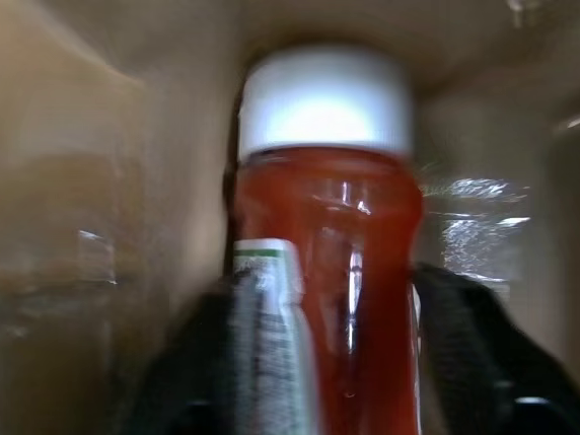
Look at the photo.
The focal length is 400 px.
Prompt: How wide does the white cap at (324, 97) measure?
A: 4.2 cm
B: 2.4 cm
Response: B

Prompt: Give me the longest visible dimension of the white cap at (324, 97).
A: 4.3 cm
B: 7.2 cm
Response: A

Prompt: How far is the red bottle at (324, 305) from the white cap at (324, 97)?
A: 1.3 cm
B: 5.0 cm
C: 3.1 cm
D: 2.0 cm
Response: B

